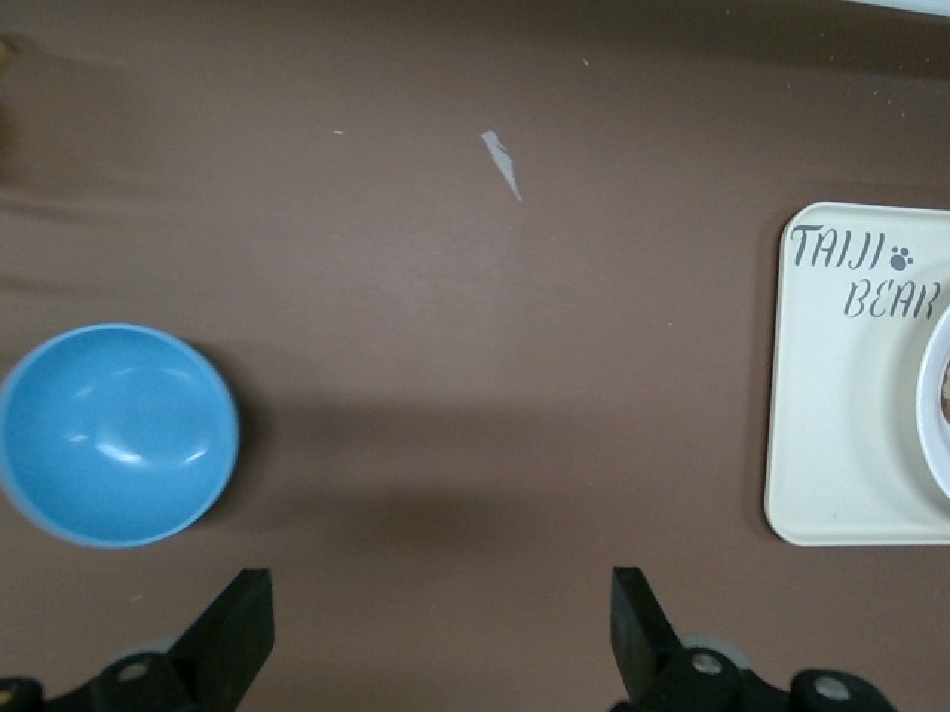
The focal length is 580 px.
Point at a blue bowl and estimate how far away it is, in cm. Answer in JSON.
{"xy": [120, 419], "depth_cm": 37.7}
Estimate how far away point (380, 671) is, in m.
0.419
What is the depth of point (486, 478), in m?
0.422
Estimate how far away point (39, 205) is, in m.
0.379
